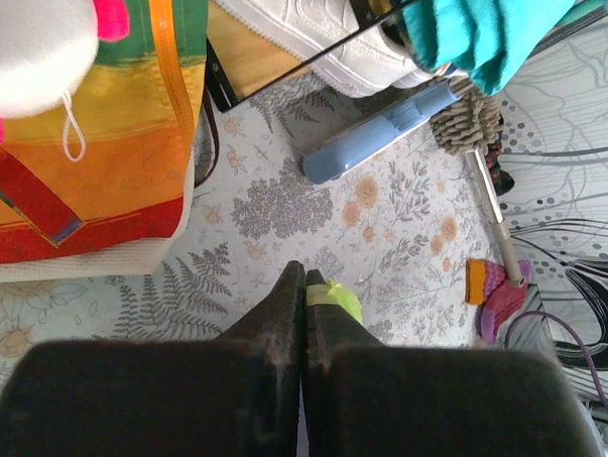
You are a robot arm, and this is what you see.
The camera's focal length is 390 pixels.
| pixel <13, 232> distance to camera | 25.5 centimeters |
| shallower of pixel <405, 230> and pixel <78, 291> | pixel <78, 291> |
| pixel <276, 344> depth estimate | 7.5 centimeters |
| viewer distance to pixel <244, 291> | 41.2 centimeters |
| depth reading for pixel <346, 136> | 41.7 centimeters |
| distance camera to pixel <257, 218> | 42.4 centimeters |
